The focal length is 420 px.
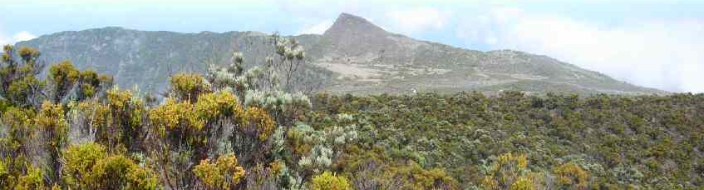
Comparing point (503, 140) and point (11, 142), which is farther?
point (503, 140)

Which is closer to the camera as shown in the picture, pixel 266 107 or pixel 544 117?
pixel 266 107

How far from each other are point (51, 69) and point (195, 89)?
11.6m

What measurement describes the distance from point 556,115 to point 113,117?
137ft

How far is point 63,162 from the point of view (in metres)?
7.67

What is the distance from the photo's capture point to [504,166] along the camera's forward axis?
18625 millimetres

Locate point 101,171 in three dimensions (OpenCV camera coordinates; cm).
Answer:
(-381, 116, 646)

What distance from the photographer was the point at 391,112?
1629 inches

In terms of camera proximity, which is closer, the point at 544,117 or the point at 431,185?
the point at 431,185

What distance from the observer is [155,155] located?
8317 mm

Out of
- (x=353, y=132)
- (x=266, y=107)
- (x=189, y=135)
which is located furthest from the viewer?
(x=353, y=132)

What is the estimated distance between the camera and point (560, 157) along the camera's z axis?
33.6 metres

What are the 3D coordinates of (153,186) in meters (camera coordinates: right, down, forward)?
(-3.22, 1.48, 6.88)

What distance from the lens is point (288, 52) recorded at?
2016 centimetres

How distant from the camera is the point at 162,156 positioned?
820 cm

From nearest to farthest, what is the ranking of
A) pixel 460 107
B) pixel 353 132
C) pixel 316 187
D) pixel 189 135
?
pixel 189 135
pixel 316 187
pixel 353 132
pixel 460 107

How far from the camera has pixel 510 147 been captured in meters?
34.3

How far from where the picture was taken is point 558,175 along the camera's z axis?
24090mm

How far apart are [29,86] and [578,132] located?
134 ft

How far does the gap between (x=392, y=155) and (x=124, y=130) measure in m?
22.2

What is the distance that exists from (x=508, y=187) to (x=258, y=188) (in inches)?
407

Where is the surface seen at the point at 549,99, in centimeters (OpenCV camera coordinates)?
(2117, 50, 4537)

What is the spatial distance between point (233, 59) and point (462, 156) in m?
20.6
